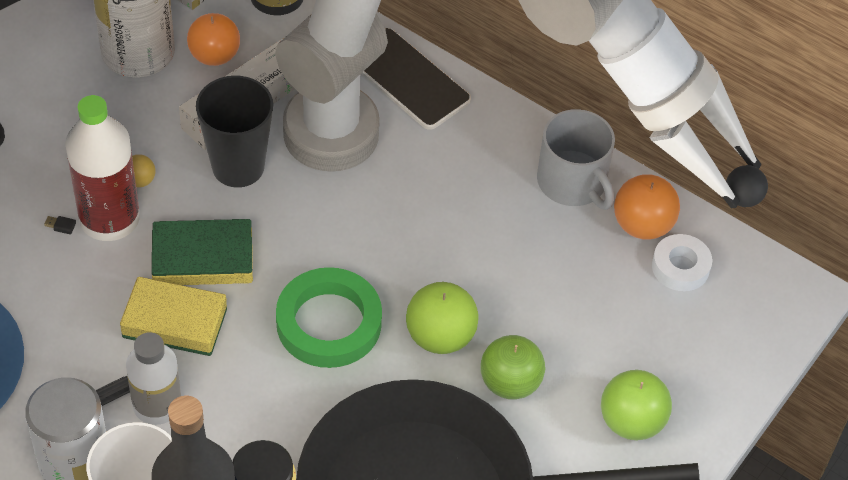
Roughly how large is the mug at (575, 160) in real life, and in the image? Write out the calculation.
Actual size ≈ 11.0 cm
Endpoints: (575, 205), (576, 109)
Apparent size = √((576 - 575)² + (205 - 109)²) = 96 px
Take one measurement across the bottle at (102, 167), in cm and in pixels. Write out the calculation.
Actual size ≈ 6.6 cm
Endpoints: (70, 172), (132, 163)
Apparent size = √((132 - 70)² + (172 - 163)²) = 63 px
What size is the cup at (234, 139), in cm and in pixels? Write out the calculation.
Actual size ≈ 12.7 cm
Endpoints: (234, 76), (234, 186)
Apparent size = 186 - 76 = 110 px
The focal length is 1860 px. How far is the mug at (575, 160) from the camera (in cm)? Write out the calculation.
Depth = focal length × actual size / apparent size = 1860 × 11.0 / 96 = 213.1 cm
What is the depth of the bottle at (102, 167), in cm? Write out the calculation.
Depth = focal length × actual size / apparent size = 1860 × 6.6 / 63 = 194.9 cm
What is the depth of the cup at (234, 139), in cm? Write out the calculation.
Depth = focal length × actual size / apparent size = 1860 × 12.7 / 110 = 214.7 cm
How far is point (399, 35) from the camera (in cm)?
227.3
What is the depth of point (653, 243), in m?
2.116
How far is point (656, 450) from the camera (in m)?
1.958
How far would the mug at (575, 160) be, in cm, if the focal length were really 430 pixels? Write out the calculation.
Depth = focal length × actual size / apparent size = 430 × 11.0 / 96 = 49.3 cm
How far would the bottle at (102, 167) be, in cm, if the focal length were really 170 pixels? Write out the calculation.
Depth = focal length × actual size / apparent size = 170 × 6.6 / 63 = 17.8 cm
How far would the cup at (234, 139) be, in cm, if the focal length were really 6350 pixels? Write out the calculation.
Depth = focal length × actual size / apparent size = 6350 × 12.7 / 110 = 733.1 cm
